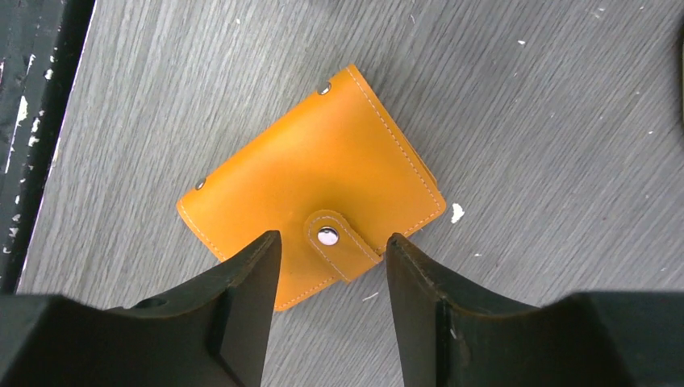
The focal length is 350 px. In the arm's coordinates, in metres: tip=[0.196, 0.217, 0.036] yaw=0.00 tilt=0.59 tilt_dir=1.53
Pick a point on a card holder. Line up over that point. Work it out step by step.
Card holder: at (328, 181)
Going straight down, the gripper lands at: (330, 234)
Gap right in the picture ≈ 0.000 m
Gap up in the picture ≈ 0.024 m
Picture right, in the arm's axes = (cos(yaw), sin(yaw)) = (cos(0.00), sin(0.00)) = (1.000, 0.000)
Picture up, in the arm's axes = (-sin(yaw), cos(yaw)) = (0.000, 1.000)
Move = gap right × picture right + gap up × picture up = 0.000 × (1.000, 0.000) + 0.024 × (0.000, 1.000) = (0.000, 0.024) m
New position = tip + move = (0.196, 0.217) + (0.000, 0.024) = (0.196, 0.241) m
Distance to move = √(0.000² + 0.024²) = 0.024 m
Lined up to begin with (within 0.02 m)? 0.024 ≥ 0.02, so no
